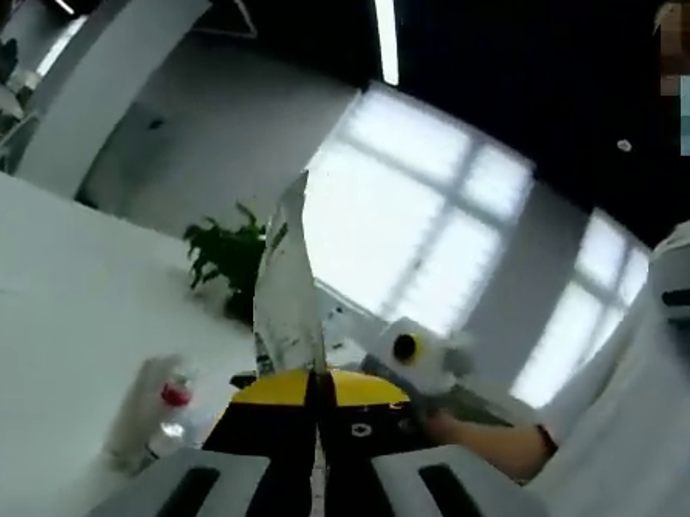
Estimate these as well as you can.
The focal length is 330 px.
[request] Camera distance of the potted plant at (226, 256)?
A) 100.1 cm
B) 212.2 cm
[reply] A
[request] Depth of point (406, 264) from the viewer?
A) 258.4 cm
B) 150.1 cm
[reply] A
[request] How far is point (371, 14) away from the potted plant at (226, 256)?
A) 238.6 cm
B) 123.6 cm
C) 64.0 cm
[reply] A
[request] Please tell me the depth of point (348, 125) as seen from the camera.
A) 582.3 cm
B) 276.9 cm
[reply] B
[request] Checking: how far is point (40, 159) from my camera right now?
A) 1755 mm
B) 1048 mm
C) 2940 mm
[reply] A
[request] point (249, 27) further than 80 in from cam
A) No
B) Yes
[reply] B
